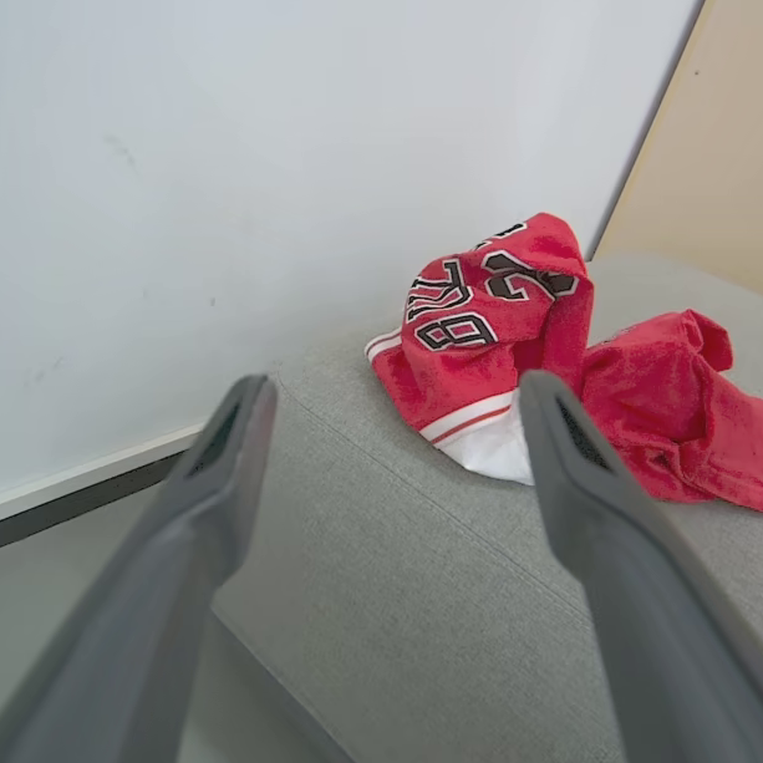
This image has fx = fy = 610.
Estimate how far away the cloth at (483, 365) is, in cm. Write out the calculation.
Actual size ≈ 17.6 cm
Edge pixels: (429, 440), (576, 240)
Size in pixels = sqrt((576 - 429)^2 + (440 - 240)^2) = 248 px
Distance from the camera = focal length * actual size / size in pixels = 610 * 17.6 / 248 = 43.3 cm
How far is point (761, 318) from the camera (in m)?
0.80
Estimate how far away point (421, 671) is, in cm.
39.2
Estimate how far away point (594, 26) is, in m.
1.10
